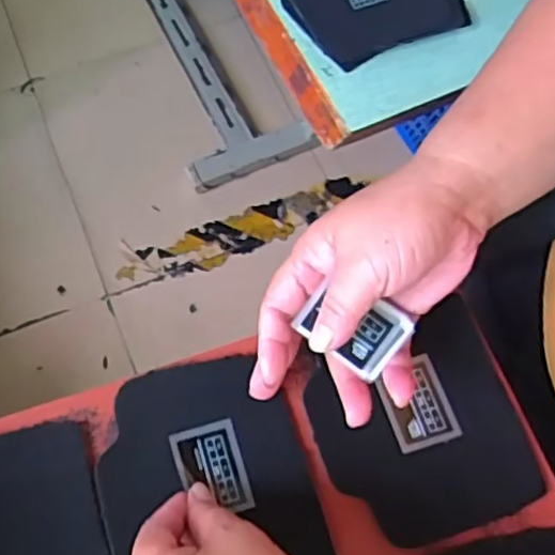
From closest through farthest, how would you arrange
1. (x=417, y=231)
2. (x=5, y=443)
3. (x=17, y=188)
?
(x=417, y=231) → (x=5, y=443) → (x=17, y=188)

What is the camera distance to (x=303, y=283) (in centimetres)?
36.7

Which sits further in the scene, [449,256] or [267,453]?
[267,453]

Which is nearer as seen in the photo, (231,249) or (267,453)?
(267,453)

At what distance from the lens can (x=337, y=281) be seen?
34.6cm

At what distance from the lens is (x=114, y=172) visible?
4.143ft

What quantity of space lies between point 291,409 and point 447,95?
32.5 centimetres

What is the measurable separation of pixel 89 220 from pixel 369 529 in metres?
0.981

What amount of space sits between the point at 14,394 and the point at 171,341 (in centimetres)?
30.3

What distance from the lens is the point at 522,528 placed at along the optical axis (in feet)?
1.410

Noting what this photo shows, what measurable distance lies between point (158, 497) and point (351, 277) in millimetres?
166

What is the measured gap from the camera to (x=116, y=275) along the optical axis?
125.1 cm

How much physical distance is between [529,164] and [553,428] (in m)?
0.320

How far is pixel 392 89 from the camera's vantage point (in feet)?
1.883

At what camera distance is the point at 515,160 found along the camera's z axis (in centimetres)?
35.5

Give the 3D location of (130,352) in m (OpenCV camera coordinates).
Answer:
(-0.280, 0.138, 1.218)

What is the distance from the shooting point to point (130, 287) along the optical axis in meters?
1.249

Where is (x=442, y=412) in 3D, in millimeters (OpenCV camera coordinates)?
(92, 75, 430)

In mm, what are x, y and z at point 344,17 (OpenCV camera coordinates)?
(59, -233, 567)

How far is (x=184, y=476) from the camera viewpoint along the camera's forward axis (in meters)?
0.386

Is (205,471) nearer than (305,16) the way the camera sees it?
Yes

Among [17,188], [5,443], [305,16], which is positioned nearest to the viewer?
[5,443]

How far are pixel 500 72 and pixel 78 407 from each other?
30.7cm
